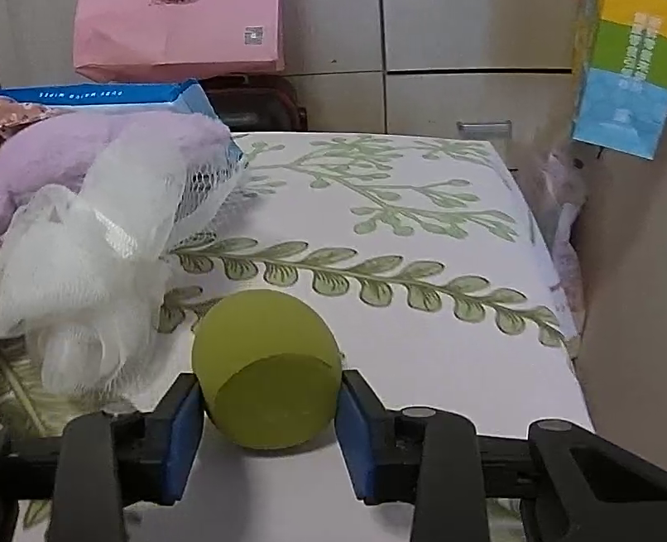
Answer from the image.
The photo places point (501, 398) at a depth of 7.3 inches.
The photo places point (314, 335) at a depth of 5.3 inches.
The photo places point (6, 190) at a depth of 8.5 inches.
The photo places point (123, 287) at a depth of 7.2 inches.
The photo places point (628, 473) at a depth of 3.0 inches.
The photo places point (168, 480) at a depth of 3.7 inches.
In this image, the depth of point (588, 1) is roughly 25.1 inches.
